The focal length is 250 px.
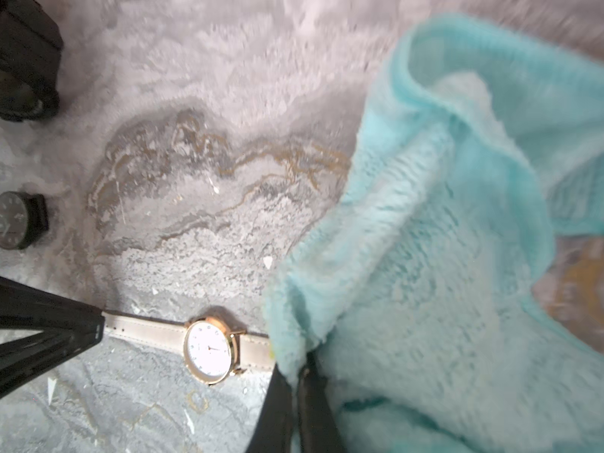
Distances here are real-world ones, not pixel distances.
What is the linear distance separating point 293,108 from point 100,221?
14.7cm

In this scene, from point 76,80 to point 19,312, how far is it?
0.150 meters

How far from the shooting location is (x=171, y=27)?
14.8cm

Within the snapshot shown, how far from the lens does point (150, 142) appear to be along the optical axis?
15.3 cm

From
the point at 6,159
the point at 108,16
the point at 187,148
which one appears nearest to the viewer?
the point at 187,148

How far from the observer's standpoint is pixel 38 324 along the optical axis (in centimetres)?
12.5

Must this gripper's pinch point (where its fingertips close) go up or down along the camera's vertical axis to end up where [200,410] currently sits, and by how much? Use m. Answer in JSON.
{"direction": "down", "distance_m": 0.046}

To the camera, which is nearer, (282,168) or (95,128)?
(282,168)

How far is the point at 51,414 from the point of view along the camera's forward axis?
0.183 metres

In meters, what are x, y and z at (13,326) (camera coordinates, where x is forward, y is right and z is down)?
(0.116, -0.137, 0.044)

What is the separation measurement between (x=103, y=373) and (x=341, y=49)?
23.1 centimetres

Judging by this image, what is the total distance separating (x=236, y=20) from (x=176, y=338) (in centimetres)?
16.9

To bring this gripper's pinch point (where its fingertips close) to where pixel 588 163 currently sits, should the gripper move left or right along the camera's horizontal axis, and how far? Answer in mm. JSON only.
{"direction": "right", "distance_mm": 89}

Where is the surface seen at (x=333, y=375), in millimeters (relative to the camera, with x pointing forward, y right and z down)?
(82, 10, 45)

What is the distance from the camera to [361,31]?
114 mm

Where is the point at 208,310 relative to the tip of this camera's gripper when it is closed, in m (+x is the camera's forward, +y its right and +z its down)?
(0.045, -0.055, -0.006)

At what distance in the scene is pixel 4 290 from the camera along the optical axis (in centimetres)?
12.1

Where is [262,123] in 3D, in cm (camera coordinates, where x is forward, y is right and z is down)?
(12.9, -2.1, -5.0)

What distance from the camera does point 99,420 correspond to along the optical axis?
0.549ft

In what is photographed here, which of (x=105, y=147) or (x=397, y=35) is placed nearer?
(x=397, y=35)

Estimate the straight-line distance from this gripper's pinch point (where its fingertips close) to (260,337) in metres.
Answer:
0.042

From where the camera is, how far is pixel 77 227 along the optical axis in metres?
0.175

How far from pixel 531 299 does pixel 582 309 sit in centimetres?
2.0

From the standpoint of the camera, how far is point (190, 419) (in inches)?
5.68

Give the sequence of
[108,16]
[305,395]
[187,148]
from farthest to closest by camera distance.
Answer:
1. [108,16]
2. [187,148]
3. [305,395]

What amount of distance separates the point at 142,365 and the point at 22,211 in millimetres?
142

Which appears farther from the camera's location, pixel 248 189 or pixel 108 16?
pixel 108 16
